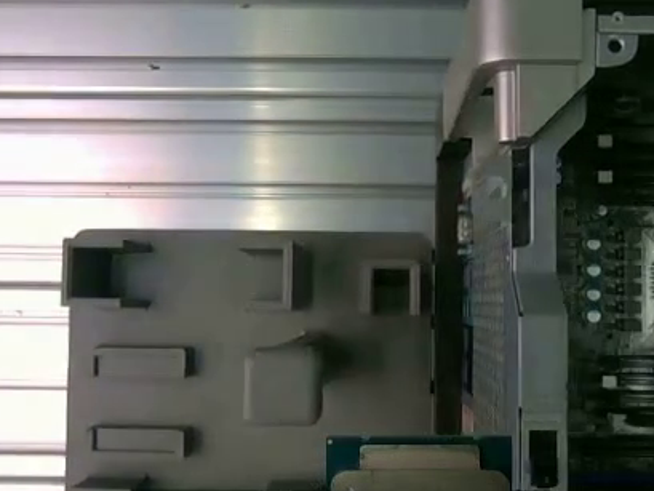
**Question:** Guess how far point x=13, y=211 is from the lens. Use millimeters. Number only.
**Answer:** 410

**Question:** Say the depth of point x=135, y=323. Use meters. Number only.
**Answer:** 0.390

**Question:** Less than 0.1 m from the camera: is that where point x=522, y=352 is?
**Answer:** No.

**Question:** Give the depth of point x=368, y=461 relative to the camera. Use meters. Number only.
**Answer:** 0.144

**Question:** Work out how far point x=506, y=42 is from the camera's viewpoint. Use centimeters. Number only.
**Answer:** 22.1

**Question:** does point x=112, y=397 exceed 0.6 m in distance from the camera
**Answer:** No.

